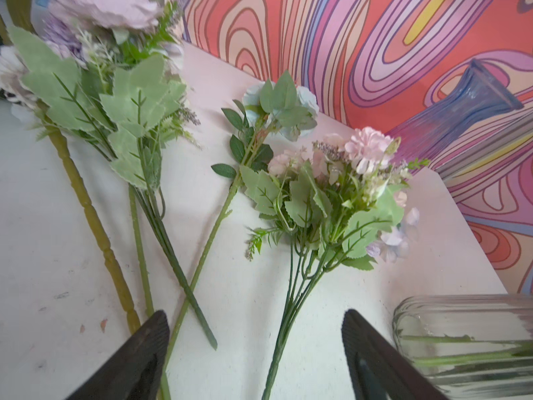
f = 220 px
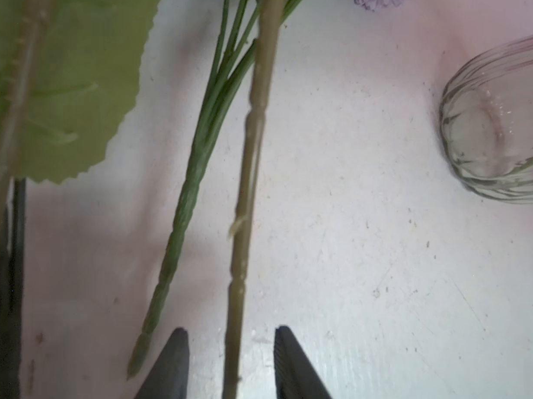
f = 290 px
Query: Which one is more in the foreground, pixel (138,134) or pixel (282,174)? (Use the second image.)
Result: Pixel (138,134).
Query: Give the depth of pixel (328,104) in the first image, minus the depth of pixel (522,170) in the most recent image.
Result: 0.356 m.
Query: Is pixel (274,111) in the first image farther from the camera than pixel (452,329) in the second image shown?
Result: Yes.
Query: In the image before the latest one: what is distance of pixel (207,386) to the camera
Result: Approximately 0.174 m.
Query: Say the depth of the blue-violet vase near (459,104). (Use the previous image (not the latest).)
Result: Approximately 0.377 m.
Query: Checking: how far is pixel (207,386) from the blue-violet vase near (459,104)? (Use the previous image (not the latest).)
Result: Approximately 0.501 m.
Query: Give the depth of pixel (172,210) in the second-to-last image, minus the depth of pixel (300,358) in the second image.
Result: 0.144 m.
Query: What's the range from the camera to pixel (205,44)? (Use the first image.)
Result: Approximately 0.424 m.
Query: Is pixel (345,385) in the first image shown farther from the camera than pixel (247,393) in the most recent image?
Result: Yes.
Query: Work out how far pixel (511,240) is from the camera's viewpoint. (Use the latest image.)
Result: Approximately 0.258 m.
